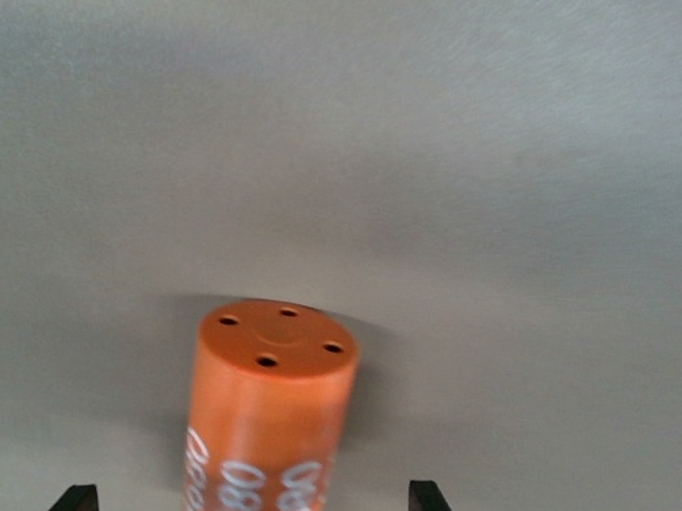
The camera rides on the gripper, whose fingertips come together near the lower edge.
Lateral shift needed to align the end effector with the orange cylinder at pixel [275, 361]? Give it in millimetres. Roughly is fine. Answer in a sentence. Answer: Laterally, the orange cylinder at pixel [275, 361] lies away from the gripper tips by 7 millimeters to the right.
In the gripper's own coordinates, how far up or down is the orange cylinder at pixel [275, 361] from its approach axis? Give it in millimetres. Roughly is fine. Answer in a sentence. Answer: Viewed through the wrist-mounted camera, the orange cylinder at pixel [275, 361] is displaced vertically from the gripper's boresight by 47 millimeters up.
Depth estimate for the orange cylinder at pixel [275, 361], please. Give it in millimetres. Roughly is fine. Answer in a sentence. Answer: Relative to the camera, the orange cylinder at pixel [275, 361] sits at a depth of 138 millimeters.
